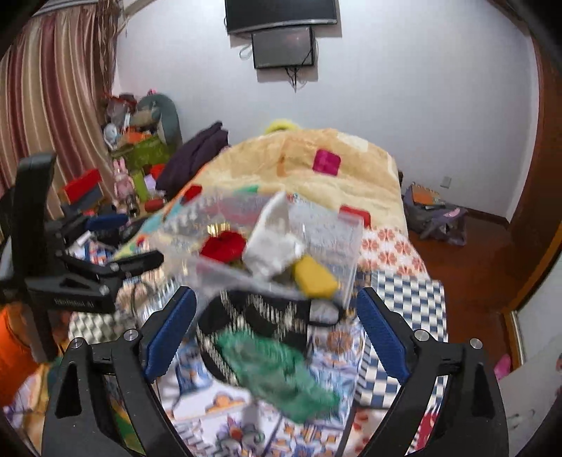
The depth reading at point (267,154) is 706 mm.
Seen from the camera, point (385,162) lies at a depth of 665 mm.
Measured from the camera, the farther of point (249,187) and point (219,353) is point (249,187).
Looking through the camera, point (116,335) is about 213 mm away.
